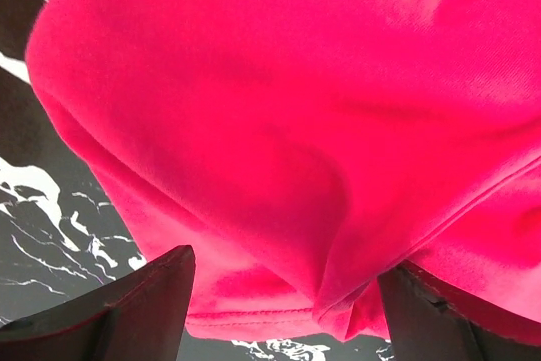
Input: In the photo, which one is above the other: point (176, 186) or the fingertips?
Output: point (176, 186)
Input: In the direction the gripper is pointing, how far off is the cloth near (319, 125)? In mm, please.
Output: about 20 mm
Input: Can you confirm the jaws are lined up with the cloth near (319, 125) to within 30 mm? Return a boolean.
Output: false
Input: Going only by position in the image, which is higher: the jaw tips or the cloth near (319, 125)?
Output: the cloth near (319, 125)
